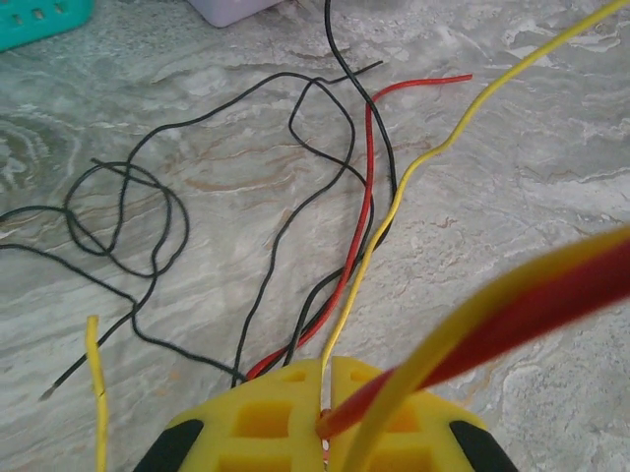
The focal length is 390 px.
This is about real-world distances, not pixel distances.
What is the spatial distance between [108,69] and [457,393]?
0.232 meters

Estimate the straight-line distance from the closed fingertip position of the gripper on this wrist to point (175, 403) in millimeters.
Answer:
85

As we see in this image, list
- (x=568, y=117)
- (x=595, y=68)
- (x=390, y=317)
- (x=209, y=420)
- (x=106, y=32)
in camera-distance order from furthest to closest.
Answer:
(x=595, y=68), (x=568, y=117), (x=106, y=32), (x=390, y=317), (x=209, y=420)

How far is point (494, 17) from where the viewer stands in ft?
0.940

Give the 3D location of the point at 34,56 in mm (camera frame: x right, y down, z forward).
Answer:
(-139, -88, 187)

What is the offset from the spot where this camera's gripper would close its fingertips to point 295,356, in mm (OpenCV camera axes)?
(-12, 16, 72)

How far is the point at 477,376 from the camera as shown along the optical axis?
181 mm

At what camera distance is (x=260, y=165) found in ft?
0.638

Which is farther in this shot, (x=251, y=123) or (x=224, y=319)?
(x=251, y=123)

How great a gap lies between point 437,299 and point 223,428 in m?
0.148

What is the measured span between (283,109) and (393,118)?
0.065 metres

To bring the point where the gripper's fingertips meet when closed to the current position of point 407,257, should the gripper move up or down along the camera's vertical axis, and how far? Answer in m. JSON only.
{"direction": "up", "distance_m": 0.025}

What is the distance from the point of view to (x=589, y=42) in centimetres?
30.3

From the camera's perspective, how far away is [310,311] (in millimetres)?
174

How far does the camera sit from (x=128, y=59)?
0.199 m

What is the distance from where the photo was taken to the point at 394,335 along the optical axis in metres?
0.178

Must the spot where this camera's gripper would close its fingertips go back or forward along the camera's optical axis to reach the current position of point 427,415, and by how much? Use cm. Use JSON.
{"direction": "back", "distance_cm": 2.8}

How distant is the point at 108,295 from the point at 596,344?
0.239 metres

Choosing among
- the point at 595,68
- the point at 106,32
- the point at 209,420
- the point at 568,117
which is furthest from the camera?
the point at 595,68

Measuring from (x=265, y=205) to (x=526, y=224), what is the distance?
14.9 cm

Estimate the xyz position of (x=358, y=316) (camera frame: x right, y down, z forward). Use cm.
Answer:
(1.8, 3.7, 17.8)

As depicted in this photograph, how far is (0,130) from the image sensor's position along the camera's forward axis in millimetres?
170

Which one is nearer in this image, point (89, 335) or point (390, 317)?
point (89, 335)

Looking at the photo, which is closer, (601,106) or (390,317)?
(390,317)

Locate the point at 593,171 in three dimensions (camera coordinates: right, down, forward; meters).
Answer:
(0.179, -0.043, 0.250)

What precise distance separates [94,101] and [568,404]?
274 millimetres

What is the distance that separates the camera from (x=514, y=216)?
0.221 metres
